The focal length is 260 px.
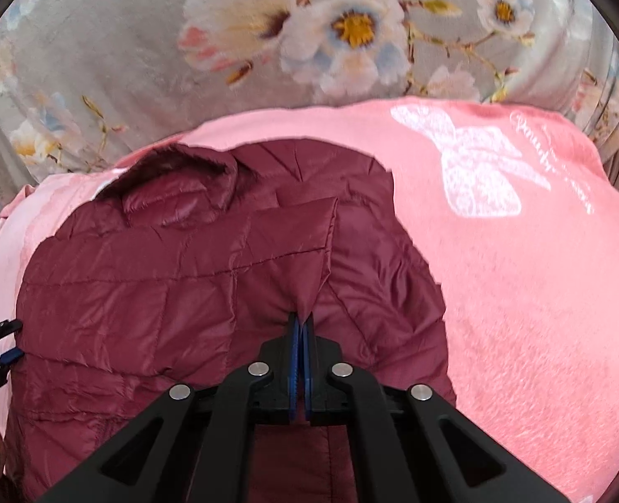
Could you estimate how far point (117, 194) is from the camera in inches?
11.55

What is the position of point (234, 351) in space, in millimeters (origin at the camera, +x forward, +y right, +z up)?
(140, -44, -60)

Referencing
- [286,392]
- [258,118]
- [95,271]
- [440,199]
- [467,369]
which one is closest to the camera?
[286,392]

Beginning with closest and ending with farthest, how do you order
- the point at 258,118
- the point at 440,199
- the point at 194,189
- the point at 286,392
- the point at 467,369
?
the point at 286,392
the point at 467,369
the point at 440,199
the point at 194,189
the point at 258,118

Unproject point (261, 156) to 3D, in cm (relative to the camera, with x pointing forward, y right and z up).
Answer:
(26.7, -5.3, 10.5)

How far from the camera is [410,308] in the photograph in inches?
5.75

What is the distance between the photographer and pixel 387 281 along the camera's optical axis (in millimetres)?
161

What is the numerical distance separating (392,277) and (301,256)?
0.06 meters

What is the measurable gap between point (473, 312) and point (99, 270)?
0.33m

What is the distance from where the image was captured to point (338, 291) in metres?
0.16

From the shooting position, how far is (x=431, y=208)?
23.3cm

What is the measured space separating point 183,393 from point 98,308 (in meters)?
0.17

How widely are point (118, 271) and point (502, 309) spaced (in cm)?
32.8

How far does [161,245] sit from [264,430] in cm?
16.4

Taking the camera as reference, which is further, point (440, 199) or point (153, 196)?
point (153, 196)

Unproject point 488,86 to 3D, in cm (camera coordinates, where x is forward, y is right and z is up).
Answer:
(33.1, 35.8, 32.6)

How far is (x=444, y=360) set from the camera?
134 millimetres

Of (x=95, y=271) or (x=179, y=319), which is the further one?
(x=95, y=271)

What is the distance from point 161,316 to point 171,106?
1.231ft

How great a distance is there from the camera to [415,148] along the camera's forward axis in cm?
29.9

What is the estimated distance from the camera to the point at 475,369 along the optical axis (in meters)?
0.14

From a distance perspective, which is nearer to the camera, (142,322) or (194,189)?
(142,322)

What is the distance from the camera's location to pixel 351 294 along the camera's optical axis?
0.16 m
